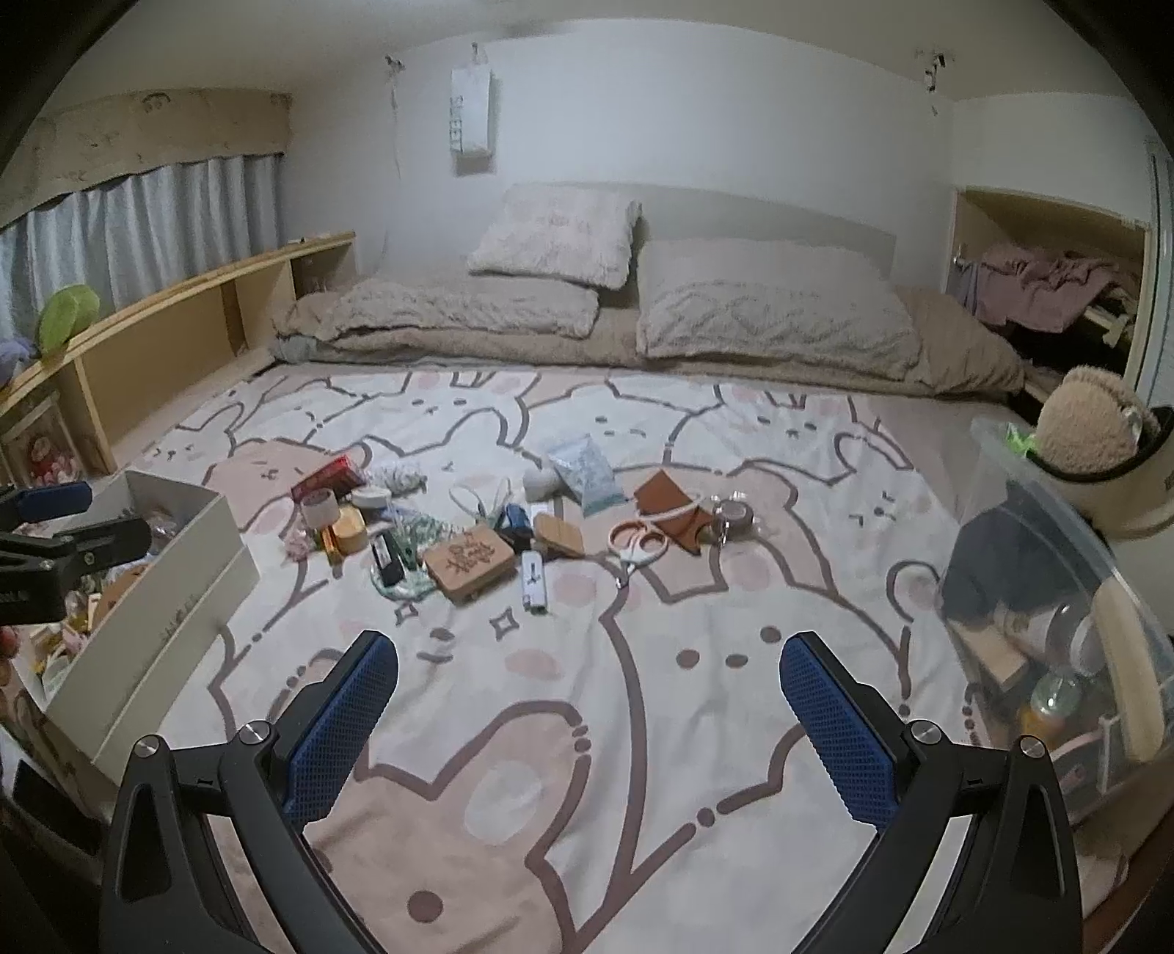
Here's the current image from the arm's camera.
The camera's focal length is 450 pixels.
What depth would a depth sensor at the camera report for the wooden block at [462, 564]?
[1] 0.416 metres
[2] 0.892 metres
1
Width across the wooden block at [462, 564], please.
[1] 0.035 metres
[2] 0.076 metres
2
